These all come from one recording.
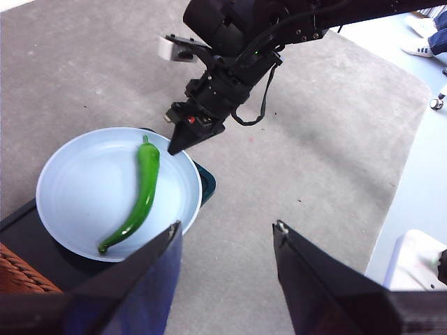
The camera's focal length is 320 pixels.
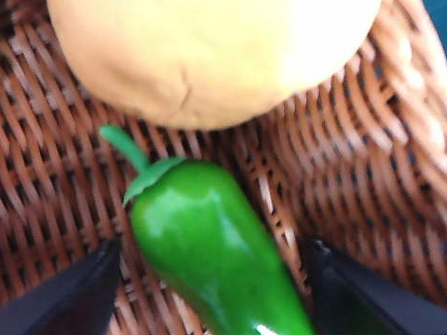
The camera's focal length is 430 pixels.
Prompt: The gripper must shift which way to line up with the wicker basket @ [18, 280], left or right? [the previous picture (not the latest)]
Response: left

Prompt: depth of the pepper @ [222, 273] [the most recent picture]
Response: 11.4 centimeters

